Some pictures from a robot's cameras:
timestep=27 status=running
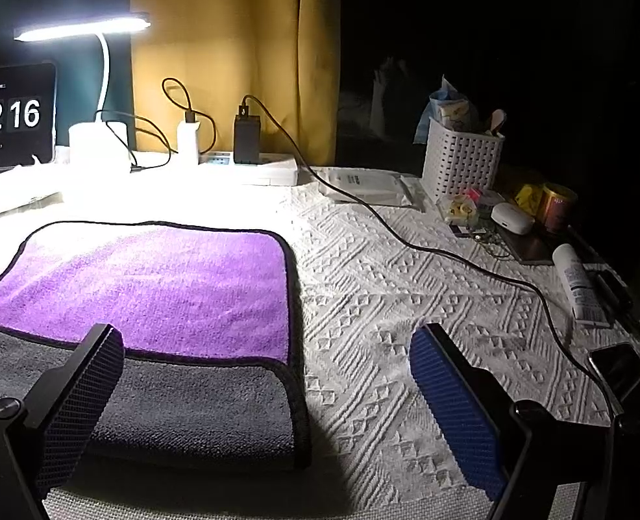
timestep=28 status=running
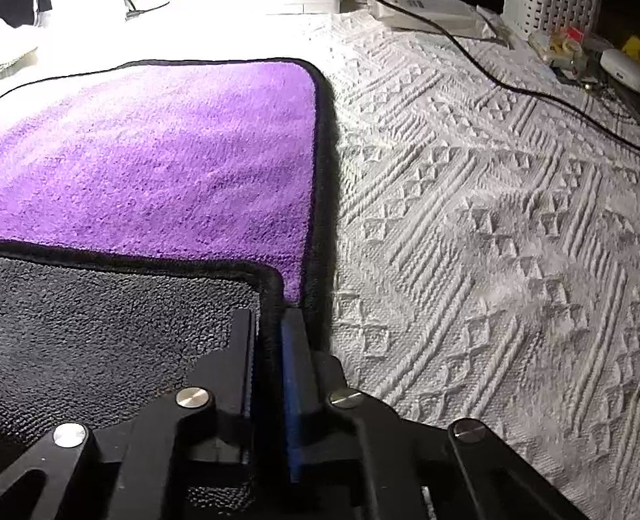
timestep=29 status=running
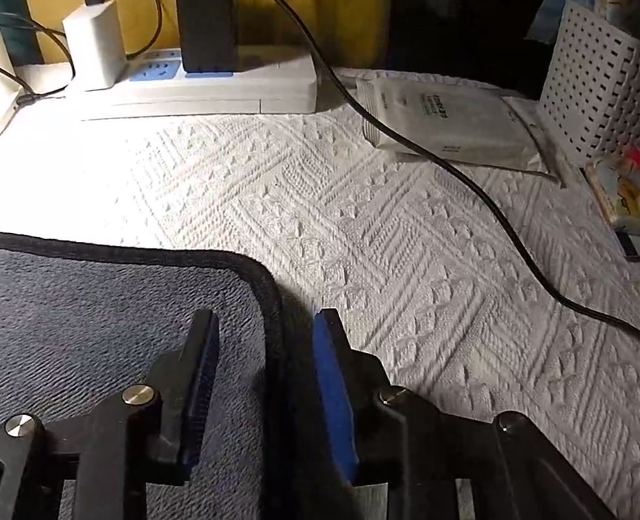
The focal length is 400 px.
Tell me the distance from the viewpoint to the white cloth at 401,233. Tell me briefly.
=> Roughly 20.5 cm.
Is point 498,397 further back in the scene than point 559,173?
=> no
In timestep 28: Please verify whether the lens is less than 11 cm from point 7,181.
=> no
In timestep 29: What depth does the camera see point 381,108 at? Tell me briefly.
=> Maybe 25.4 cm.
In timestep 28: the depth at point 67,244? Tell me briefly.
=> Around 16.0 cm.
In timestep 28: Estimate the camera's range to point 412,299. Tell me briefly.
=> Roughly 15.6 cm.
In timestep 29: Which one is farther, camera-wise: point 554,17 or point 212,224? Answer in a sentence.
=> The more distant is point 554,17.
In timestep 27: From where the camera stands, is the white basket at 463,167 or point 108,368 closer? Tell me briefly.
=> Point 108,368.
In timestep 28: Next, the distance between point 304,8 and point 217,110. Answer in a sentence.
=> It comes to 22.5 cm.
